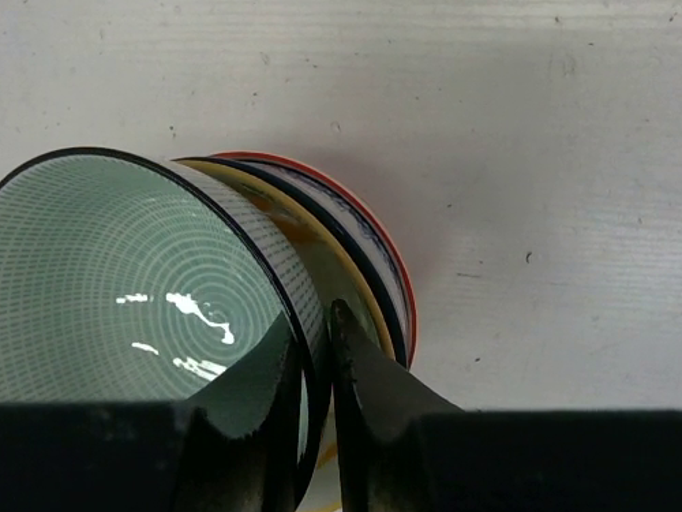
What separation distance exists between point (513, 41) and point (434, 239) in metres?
0.080

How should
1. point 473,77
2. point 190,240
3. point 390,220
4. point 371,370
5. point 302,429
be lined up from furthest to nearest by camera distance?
1. point 390,220
2. point 473,77
3. point 190,240
4. point 302,429
5. point 371,370

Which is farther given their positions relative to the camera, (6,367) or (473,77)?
(473,77)

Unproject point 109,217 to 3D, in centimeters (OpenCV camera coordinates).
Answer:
(-7.0, -1.2, 15.9)

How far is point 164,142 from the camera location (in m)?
0.243

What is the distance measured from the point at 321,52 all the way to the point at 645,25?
0.372 feet

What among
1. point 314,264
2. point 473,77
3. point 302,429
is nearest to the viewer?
point 302,429

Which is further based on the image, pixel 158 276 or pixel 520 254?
pixel 520 254

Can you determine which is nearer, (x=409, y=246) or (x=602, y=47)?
(x=602, y=47)

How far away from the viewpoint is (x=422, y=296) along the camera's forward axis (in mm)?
232

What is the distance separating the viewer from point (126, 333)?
6.99 inches

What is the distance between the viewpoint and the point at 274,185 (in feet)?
0.480

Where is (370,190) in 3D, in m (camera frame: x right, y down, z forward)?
(0.012, -0.027, 0.222)

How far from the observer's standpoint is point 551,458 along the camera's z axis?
1.29 inches

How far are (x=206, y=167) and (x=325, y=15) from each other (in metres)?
0.094

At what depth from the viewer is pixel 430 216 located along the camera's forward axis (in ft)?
0.718

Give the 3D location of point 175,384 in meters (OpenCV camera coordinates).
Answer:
(-0.057, 0.044, 0.183)

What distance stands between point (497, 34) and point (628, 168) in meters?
0.067

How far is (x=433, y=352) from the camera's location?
24.0 centimetres

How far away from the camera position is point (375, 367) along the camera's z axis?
96 mm

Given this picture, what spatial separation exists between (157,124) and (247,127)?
46mm

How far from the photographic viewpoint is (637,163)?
0.625 feet
